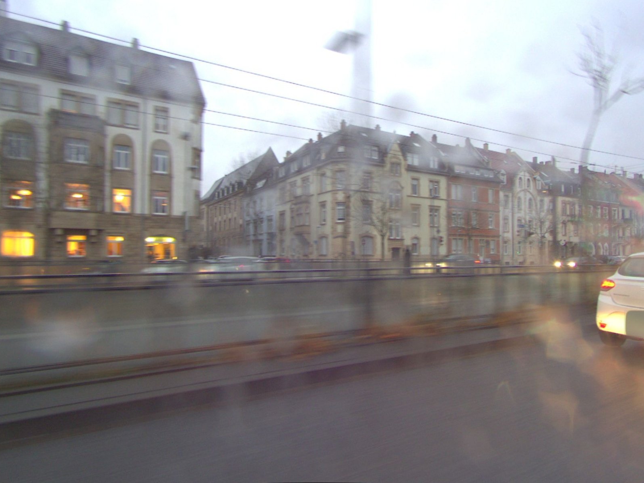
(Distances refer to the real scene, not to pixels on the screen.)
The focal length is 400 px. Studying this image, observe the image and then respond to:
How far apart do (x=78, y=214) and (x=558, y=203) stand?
6855 cm

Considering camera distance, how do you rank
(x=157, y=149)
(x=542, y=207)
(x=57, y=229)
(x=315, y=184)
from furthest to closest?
(x=542, y=207)
(x=315, y=184)
(x=157, y=149)
(x=57, y=229)

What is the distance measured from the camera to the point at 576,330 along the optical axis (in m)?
5.69

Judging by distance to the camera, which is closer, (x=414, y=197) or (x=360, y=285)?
(x=360, y=285)

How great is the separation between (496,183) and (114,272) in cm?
5585

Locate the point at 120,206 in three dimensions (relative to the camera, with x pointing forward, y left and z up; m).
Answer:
(33.22, 16.96, 2.81)

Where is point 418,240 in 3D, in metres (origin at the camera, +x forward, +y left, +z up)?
(50.41, -12.30, 0.19)

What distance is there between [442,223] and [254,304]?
166ft

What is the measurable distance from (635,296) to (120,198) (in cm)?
3532

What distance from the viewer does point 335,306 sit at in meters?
5.42

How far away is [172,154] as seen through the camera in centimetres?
3515

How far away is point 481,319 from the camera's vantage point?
6.72 m

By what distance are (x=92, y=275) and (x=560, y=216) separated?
71.3 m

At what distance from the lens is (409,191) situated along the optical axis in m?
49.7

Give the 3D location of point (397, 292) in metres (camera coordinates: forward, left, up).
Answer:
(5.95, -1.13, -0.73)

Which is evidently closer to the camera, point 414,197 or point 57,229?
point 57,229

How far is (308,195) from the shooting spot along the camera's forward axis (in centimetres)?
4907

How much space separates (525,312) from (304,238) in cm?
4401

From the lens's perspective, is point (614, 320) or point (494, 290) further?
point (494, 290)

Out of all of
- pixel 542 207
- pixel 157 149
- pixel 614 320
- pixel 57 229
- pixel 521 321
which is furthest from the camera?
pixel 542 207

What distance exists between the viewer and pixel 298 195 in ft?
163

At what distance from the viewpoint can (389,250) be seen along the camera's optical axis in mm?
47524

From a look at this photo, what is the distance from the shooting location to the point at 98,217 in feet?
104
